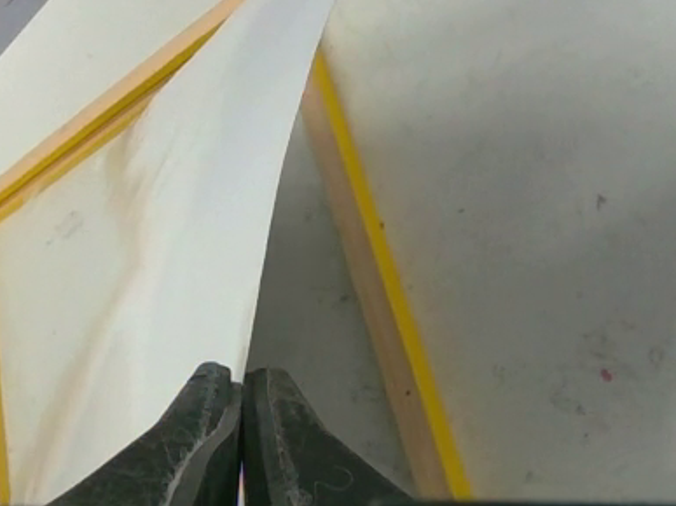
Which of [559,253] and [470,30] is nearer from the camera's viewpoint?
[559,253]

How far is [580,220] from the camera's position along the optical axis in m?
0.34

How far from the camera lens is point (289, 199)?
42.8 cm

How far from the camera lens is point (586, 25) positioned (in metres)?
0.36

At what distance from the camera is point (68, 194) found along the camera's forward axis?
20.88 inches

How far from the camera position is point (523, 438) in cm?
33.1

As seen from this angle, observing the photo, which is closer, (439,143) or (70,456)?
(439,143)

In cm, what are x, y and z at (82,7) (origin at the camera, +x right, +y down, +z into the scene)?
(-19.8, -19.1, 57.7)

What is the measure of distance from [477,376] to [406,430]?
0.137ft

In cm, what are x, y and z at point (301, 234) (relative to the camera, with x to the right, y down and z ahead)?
(-2.1, -1.0, 41.7)

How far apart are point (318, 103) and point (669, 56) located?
0.17m

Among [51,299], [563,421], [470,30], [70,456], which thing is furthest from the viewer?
[51,299]

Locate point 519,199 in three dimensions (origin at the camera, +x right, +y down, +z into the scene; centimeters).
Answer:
(8.2, -2.4, 35.9)

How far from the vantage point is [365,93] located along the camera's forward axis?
0.42m

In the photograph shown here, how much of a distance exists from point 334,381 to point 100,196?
0.761ft

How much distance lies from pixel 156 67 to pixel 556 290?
295 mm

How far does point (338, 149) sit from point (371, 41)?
65 millimetres

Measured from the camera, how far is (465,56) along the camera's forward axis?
39.2 cm

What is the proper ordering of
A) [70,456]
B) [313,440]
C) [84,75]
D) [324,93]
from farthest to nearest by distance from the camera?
[84,75] > [70,456] > [324,93] > [313,440]

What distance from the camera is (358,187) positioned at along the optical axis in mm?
401

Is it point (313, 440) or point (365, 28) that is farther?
point (365, 28)

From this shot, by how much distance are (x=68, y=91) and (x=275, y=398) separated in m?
0.51

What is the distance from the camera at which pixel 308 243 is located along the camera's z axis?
41.4 centimetres
